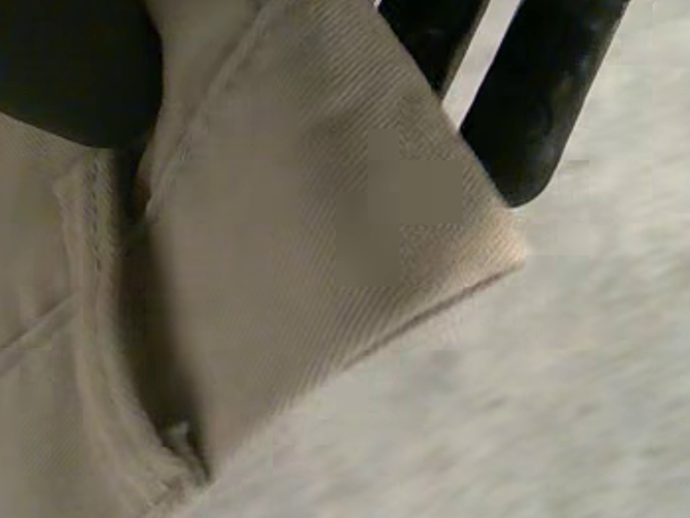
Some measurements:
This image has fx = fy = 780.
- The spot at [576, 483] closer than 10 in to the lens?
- No
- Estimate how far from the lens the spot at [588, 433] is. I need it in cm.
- About 55.5 cm
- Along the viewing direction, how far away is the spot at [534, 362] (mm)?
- About 565 mm
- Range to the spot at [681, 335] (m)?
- About 0.558 m
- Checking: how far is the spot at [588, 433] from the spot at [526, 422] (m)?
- About 0.040 m
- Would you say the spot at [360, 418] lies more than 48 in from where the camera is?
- No
